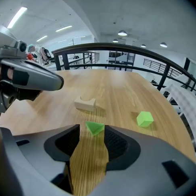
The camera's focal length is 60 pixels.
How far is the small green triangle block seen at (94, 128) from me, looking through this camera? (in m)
0.136 m
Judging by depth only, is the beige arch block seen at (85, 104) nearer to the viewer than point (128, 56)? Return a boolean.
true
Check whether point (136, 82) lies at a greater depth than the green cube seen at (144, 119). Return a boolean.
true
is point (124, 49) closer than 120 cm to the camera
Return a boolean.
true
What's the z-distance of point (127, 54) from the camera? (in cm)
534.7 cm
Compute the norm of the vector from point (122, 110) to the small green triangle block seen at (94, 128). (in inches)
4.1 in
